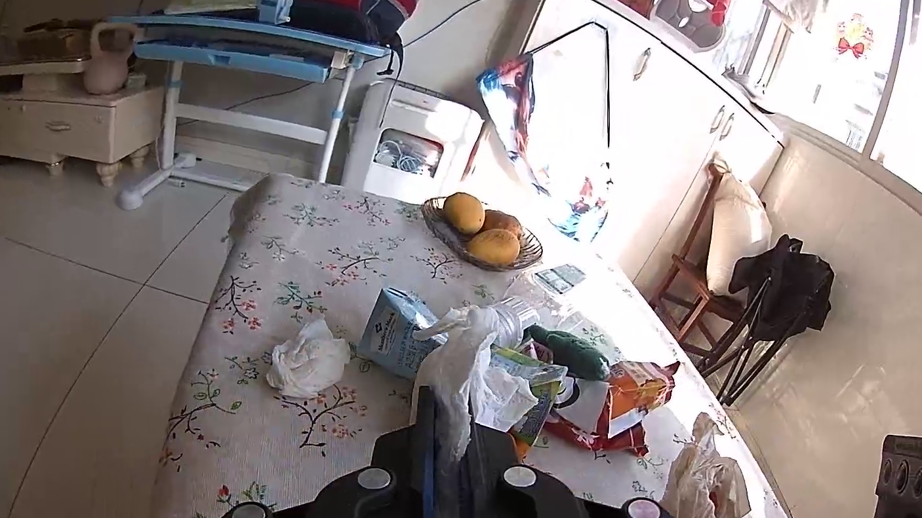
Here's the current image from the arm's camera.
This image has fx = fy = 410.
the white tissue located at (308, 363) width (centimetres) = 3
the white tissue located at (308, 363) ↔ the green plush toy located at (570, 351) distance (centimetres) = 17
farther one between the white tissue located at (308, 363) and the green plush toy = green plush toy
